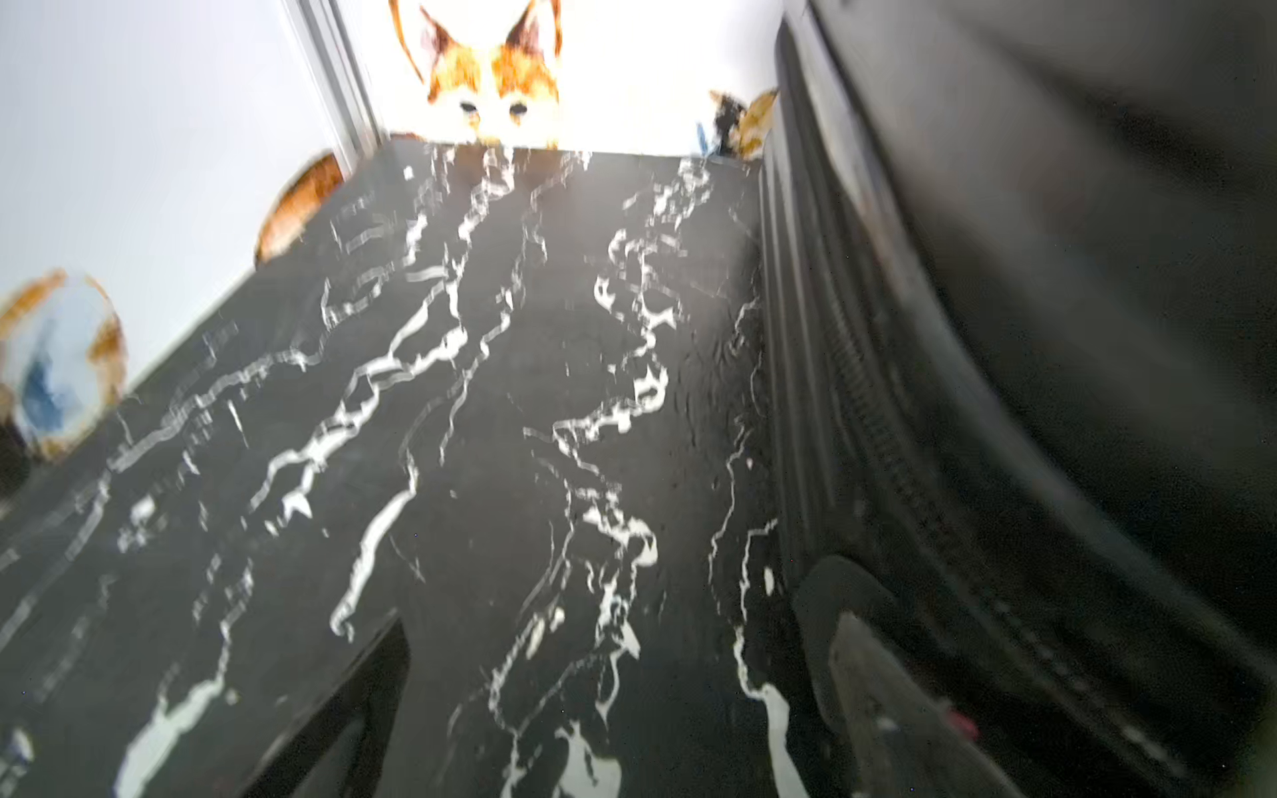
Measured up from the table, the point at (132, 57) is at eight centimetres.
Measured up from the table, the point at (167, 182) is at three centimetres.
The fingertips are five centimetres off the table.
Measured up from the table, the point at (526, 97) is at two centimetres.
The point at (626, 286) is zero centimetres above the table.
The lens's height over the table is sixteen centimetres.
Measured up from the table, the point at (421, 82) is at three centimetres.
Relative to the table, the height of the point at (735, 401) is zero centimetres.
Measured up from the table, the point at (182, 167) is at three centimetres.
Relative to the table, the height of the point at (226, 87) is five centimetres.
